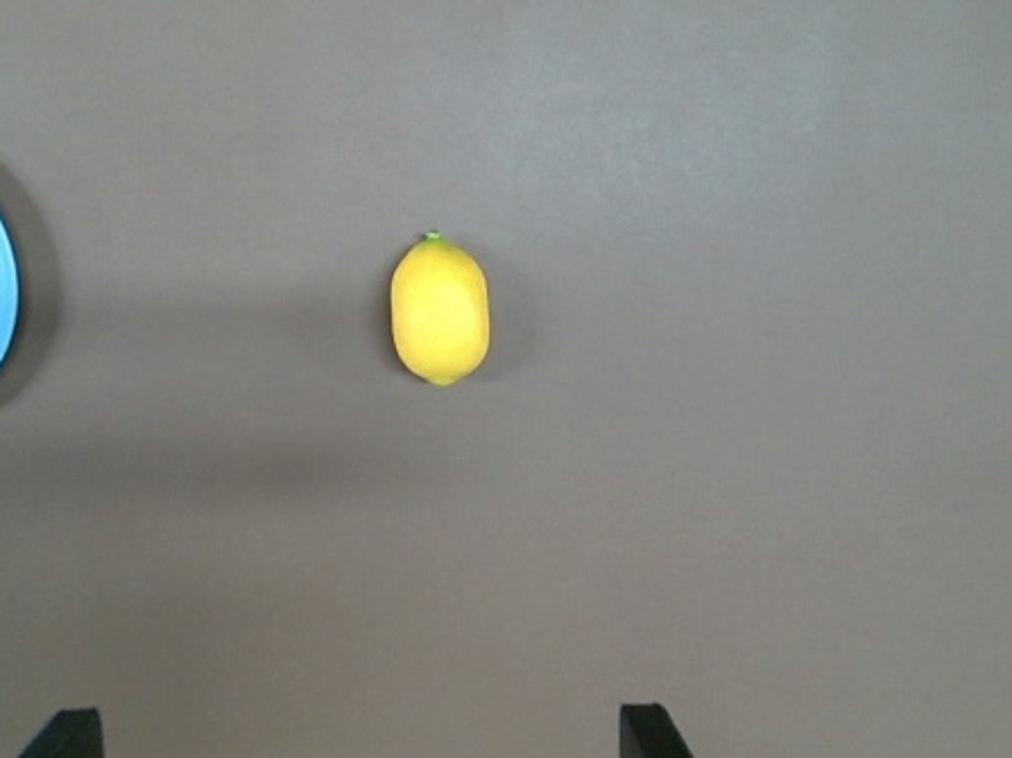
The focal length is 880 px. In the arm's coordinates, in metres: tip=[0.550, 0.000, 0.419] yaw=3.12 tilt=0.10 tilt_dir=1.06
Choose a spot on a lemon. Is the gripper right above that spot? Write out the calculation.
Lemon: pixel (440, 283)
Spot straight below the gripper: (426, 374)
Gap right in the picture ≈ 0.009 m
Gap up in the picture ≈ 0.053 m
Picture right, in the arm's axes = (cos(yaw), sin(yaw)) = (cos(3.12), sin(3.12)) = (-1.000, 0.022)
Picture up, in the arm's axes = (-sin(yaw), cos(yaw)) = (-0.022, -1.000)
Move = gap right × picture right + gap up × picture up = 0.009 × (-1.000, 0.022) + 0.053 × (-0.022, -1.000) = (-0.010, -0.053) m
Goal = tip + move = (0.550, 0.000) + (-0.010, -0.053) = (0.540, -0.053) m
Distance to move = √((-0.010)² + (-0.053)²) = 0.054 m
Lined up (within 0.02 m)? 0.054 ≥ 0.02, so no
